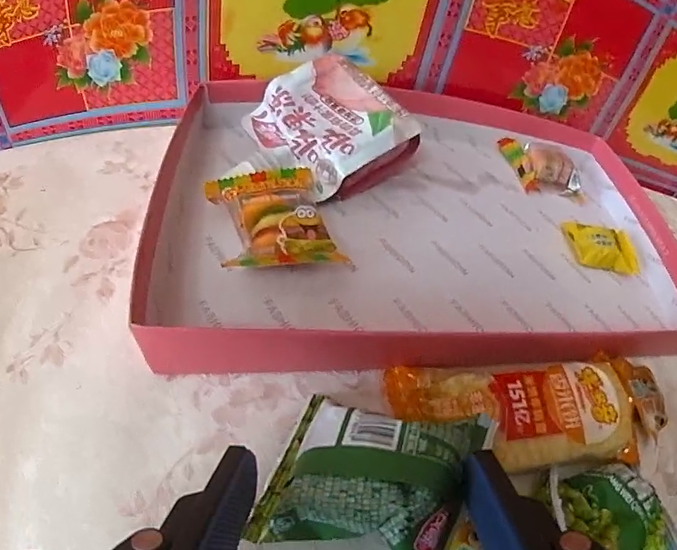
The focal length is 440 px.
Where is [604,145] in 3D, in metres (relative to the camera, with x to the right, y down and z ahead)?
(0.192, -0.104, 0.266)

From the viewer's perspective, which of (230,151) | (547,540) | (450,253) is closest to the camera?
(547,540)

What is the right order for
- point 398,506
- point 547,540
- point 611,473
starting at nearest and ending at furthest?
point 547,540, point 398,506, point 611,473

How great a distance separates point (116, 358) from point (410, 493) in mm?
120

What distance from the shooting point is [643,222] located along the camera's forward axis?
233 millimetres

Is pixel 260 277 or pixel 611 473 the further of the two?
pixel 260 277

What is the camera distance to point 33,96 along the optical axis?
21.4 centimetres

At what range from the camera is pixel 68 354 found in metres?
0.146

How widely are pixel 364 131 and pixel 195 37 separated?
120mm

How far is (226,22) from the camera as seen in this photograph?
8.38 inches

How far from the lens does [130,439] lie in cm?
12.9

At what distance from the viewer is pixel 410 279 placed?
0.191 m

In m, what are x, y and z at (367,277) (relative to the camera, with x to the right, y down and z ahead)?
(0.013, 0.001, 0.188)

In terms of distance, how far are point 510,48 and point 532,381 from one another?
0.213 metres

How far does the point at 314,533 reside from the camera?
0.309 ft

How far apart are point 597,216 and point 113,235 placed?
292 mm

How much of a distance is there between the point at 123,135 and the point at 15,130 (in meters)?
0.091

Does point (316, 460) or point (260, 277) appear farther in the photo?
point (260, 277)

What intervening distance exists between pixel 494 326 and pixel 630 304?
4.04 inches

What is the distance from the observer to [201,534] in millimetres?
69

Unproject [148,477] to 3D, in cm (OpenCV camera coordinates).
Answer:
(-6.5, 6.5, 12.2)

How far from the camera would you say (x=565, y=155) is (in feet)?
0.833

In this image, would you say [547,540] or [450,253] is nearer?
[547,540]
